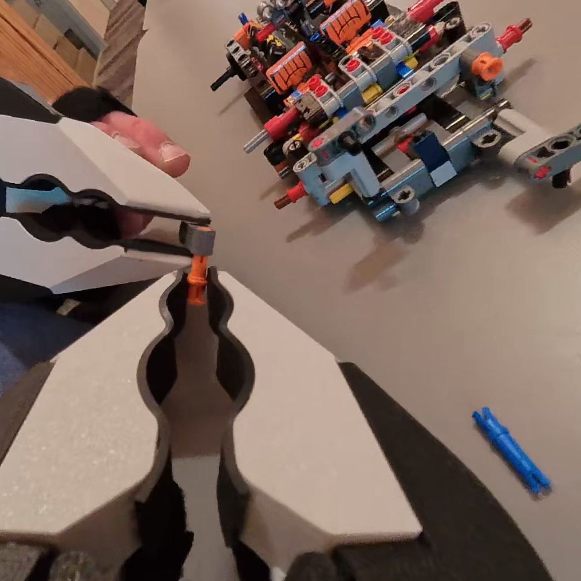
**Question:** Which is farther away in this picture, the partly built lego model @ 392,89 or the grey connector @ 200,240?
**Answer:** The partly built lego model

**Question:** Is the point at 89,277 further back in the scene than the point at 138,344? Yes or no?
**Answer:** Yes

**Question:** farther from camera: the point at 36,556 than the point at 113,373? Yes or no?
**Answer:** No

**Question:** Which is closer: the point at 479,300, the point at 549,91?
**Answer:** The point at 479,300

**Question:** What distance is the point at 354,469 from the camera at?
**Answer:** 74 mm

